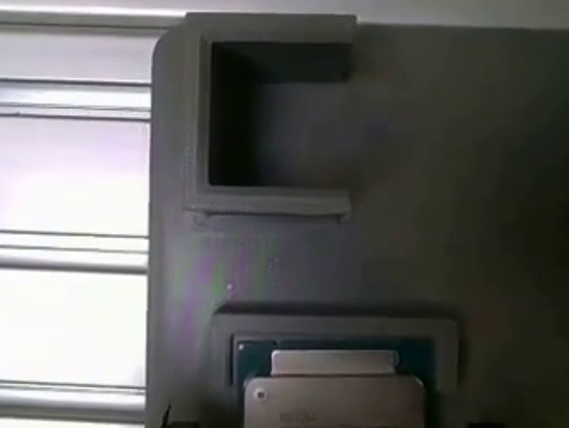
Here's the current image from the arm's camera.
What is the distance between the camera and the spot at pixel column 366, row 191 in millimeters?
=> About 167 mm.
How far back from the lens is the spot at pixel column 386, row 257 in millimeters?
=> The depth is 166 mm.
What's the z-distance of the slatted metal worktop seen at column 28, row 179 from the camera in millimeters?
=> The depth is 175 mm.
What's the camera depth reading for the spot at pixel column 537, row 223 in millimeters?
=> It's roughly 166 mm from the lens.
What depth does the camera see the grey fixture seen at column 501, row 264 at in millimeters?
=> Somewhere near 166 mm.
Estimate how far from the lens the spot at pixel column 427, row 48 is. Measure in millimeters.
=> Somewhere near 169 mm.
